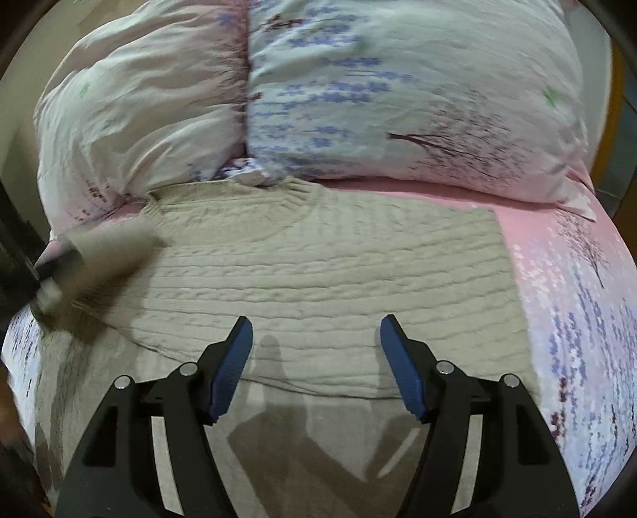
Now find how far the blue-flowered pillow at <418, 88> is from the surface at <302, 87>. A rough figure will do. Spell it out.
Answer: ten centimetres
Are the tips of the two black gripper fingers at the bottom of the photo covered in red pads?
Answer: No, the pads on the gripper fingertips are blue rather than red.
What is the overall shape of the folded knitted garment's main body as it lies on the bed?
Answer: The main body of the garment is roughly rectangular.
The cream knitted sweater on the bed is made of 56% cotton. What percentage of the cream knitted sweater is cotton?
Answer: The cream knitted sweater is 56% cotton.
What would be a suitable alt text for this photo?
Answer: A black robotic gripper with two fingers is positioned above a cream knitted sweater on a bed with floral pillows.
Quick sanity check: the sweater at <319, 279> more than 30 centimetres out from the camera? Answer yes or no.
Answer: no
